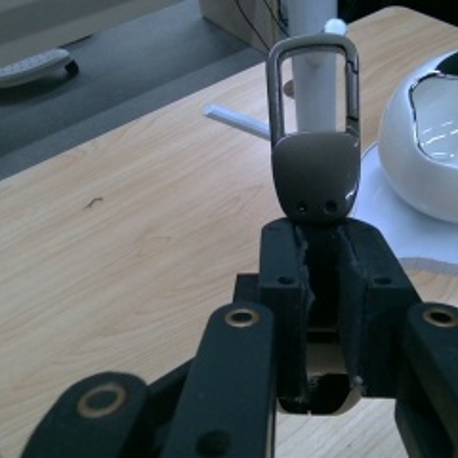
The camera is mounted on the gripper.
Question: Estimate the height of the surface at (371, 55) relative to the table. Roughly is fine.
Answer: It's 0 inches up.

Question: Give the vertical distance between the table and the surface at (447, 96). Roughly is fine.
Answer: Its height is 3 inches.

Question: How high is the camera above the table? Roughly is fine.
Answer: It's 11 inches up.

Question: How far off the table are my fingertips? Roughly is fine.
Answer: The drop is 7 inches.

